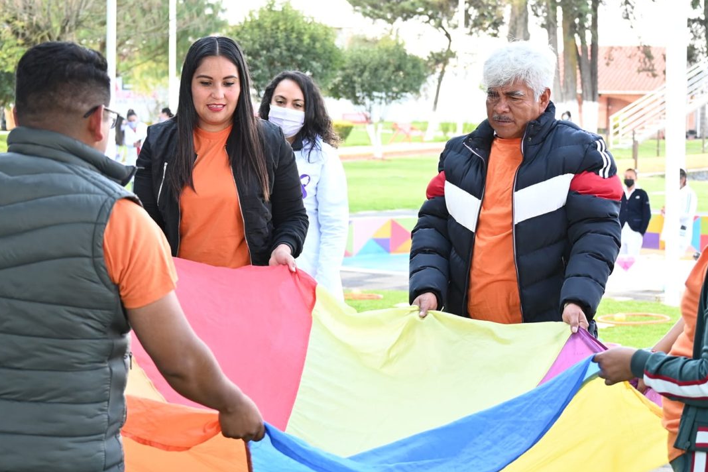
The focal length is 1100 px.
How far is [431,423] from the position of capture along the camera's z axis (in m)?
3.87

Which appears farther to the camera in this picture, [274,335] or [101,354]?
[274,335]

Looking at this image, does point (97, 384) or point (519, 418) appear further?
point (519, 418)

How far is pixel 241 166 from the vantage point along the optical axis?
414 centimetres

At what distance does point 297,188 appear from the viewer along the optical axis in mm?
4353

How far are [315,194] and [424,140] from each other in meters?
44.4

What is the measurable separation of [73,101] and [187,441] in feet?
3.05

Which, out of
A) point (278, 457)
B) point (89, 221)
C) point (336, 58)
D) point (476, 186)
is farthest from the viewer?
point (336, 58)

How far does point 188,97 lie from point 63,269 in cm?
197

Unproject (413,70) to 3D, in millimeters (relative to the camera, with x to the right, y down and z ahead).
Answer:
(2591, -7225, 48062)

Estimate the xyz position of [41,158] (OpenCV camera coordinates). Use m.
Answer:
(-0.67, -0.17, 2.38)

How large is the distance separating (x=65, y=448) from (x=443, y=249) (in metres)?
1.89

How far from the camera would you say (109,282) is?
7.57 ft

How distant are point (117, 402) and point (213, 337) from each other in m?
1.78

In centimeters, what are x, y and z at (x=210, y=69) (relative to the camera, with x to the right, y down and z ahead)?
(-53, -62, 408)

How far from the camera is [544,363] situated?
3.67 metres

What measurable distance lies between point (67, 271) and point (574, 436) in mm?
1766

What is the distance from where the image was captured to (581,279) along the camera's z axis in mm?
3585

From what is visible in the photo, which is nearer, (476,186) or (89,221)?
(89,221)

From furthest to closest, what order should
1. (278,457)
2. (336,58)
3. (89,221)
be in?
(336,58) > (278,457) > (89,221)

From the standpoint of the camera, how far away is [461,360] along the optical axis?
3.88 meters

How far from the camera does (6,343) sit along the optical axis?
2308 millimetres

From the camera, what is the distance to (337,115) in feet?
197
